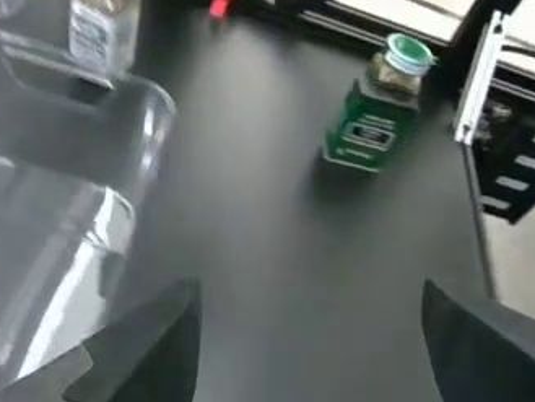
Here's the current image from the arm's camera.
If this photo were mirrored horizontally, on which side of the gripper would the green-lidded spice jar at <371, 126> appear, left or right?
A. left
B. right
A
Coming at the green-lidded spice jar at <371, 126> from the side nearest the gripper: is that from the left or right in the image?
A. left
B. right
A
